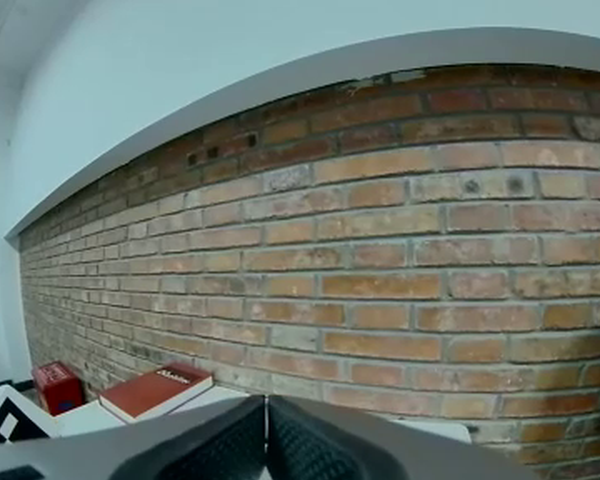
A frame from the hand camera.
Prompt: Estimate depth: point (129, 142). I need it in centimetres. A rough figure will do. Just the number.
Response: 57

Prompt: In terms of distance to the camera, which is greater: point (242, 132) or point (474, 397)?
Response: point (242, 132)

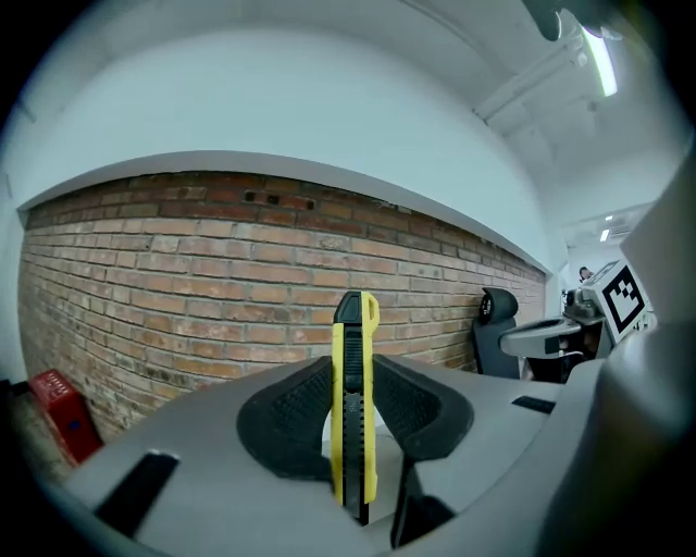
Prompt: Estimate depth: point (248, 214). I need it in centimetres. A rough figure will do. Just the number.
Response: 42

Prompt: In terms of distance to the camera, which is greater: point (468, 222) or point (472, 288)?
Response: point (472, 288)

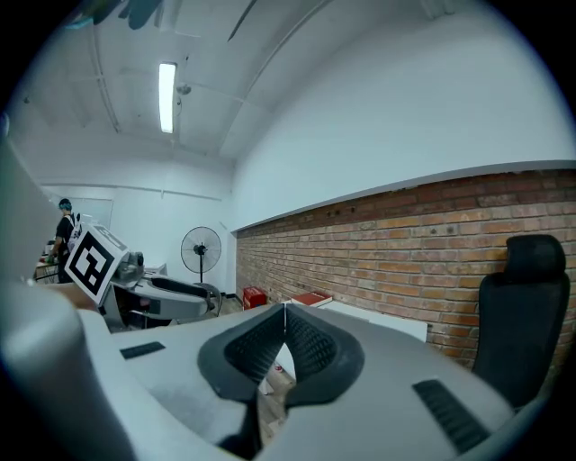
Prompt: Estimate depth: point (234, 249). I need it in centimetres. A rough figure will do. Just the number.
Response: 267

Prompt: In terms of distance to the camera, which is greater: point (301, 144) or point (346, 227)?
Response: point (301, 144)

